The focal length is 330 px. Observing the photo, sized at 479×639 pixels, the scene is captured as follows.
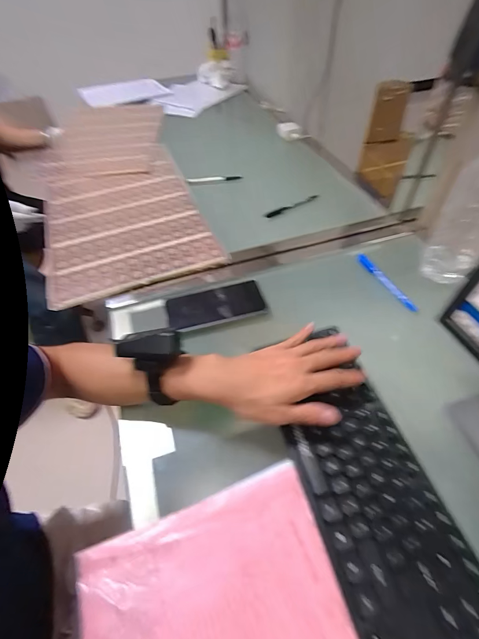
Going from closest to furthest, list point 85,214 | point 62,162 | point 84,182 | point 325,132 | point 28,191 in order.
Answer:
point 85,214, point 84,182, point 62,162, point 28,191, point 325,132

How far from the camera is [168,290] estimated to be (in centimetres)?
55.0

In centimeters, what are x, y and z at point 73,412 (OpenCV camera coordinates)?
(-58.5, 33.0, 115.7)

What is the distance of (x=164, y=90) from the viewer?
1227 mm

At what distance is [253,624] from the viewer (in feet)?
0.933

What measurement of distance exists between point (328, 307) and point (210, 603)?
0.407 metres

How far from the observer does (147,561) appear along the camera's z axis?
1.028ft

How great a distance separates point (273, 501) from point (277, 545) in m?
0.038

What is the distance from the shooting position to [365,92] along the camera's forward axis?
47.47 inches

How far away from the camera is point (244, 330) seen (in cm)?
49.3

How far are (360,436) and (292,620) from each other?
0.575ft

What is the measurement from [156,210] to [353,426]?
0.566 metres

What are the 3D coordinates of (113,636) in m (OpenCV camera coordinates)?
(-0.107, 0.269, 0.278)

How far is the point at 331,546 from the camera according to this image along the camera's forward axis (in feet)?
0.997

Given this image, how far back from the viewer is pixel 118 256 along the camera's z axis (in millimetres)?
601

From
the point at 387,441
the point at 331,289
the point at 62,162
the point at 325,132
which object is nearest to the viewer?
the point at 387,441

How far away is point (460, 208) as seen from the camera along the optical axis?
46.2cm

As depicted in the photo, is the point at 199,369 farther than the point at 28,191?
No

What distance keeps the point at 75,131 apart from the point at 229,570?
1173mm

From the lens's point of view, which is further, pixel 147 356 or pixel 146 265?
pixel 146 265

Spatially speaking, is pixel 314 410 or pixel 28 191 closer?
pixel 314 410

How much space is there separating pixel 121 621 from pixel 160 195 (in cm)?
69.9

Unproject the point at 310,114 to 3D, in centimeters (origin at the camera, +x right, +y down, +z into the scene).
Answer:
(28.0, -80.5, 128.7)
